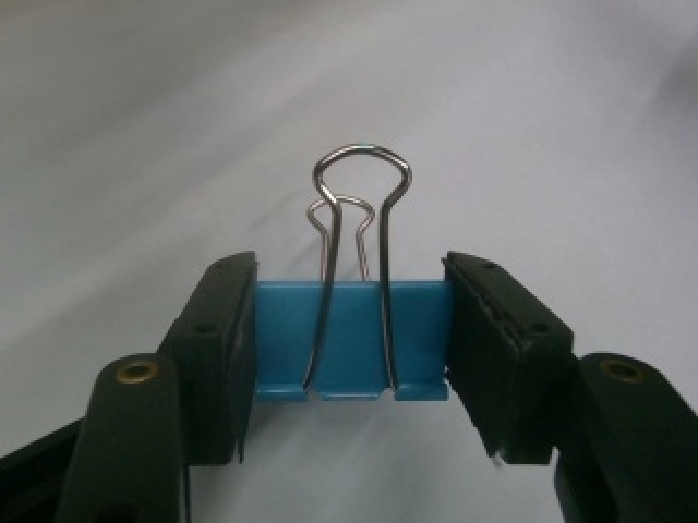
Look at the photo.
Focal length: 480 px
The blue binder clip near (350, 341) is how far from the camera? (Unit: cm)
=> It's roughly 9 cm from the lens.
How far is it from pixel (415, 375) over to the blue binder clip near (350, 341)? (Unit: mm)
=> Estimated: 15 mm.
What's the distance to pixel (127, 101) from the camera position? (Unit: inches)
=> Somewhere near 6 in.
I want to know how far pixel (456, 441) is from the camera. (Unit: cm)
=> 13 cm or so.
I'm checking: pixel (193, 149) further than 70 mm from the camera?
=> Yes.
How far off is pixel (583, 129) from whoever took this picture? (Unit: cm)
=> It's about 22 cm away.
